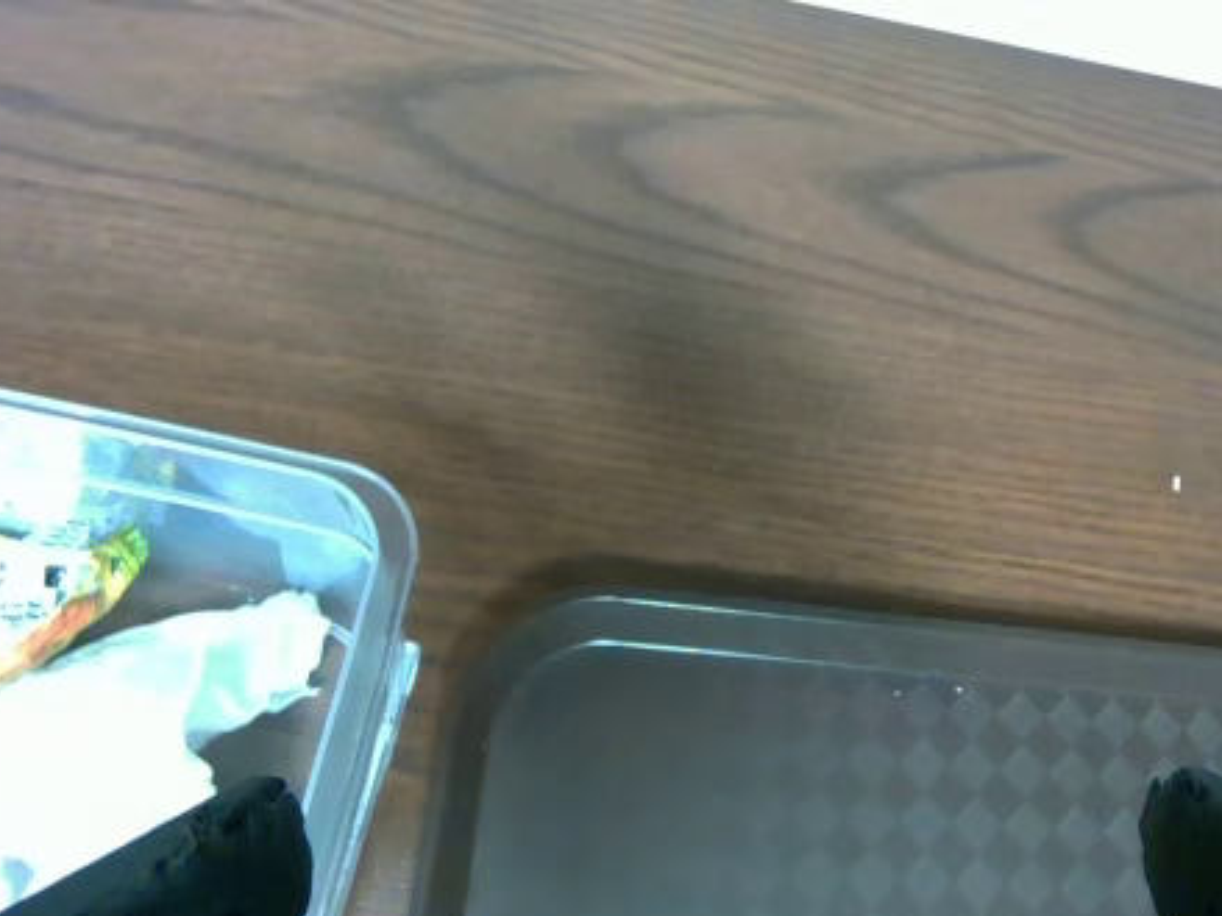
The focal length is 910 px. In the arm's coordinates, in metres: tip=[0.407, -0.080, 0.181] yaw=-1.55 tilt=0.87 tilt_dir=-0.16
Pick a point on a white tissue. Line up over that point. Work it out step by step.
White tissue: pixel (84, 769)
Spot straight below the gripper: (576, 856)
Offset right in the picture ~ -0.127 m
Offset up in the picture ~ 0.018 m
Picture right, in the arm's axes = (cos(yaw), sin(yaw)) = (cos(-1.55), sin(-1.55)) = (0.021, -1.000)
Picture up, in the arm's axes = (-sin(yaw), cos(yaw)) = (1.000, 0.021)
Move = offset right * picture right + offset up * picture up = -0.127 * (0.021, -1.000) + 0.018 * (1.000, 0.021) = (0.015, 0.127) m
Goal = tip + move = (0.407, -0.080) + (0.015, 0.127) = (0.422, 0.047) m
Distance to move = sqrt(0.015**2 + 0.127**2) = 0.128 m
Lined up before moving (within 0.02 m)? 0.128 >= 0.02, so no
